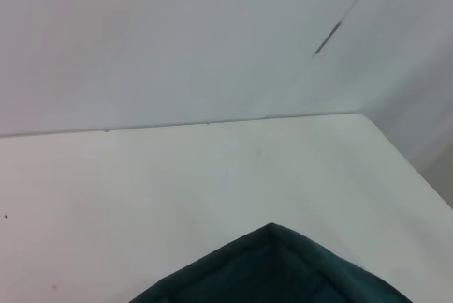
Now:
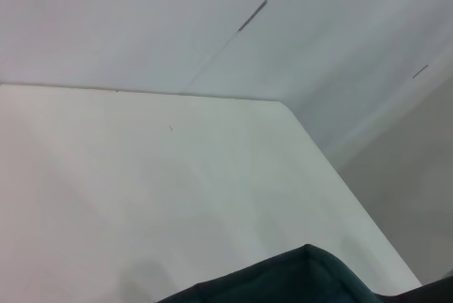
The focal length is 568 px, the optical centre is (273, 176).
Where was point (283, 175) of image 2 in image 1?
[369, 186]
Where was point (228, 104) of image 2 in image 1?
[310, 122]
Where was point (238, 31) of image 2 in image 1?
[315, 53]
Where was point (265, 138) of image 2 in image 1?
[348, 151]
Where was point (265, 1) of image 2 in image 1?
[340, 22]
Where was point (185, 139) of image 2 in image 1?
[273, 160]
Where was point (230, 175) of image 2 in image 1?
[319, 191]
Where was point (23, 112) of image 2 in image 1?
[131, 152]
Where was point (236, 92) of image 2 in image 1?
[316, 109]
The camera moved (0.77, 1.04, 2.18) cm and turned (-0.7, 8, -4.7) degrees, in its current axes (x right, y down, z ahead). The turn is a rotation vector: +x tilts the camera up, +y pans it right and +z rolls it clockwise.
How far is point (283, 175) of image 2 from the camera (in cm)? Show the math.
Same point in image 1: (369, 186)
Lens distortion: small
Without the rotation = (369, 186) rotated by (0.7, -8, 4.7) degrees = (288, 183)
Shift in y = 183 - 175 = 8 px, too small to triangulate
Estimated depth: about 72.9 cm
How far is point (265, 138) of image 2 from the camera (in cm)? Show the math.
Same point in image 1: (348, 151)
Lens distortion: small
Without the rotation = (348, 151) rotated by (0.7, -8, 4.7) degrees = (270, 147)
Shift in y = 147 - 138 = 9 px, too small to triangulate
Estimated depth: about 75.8 cm
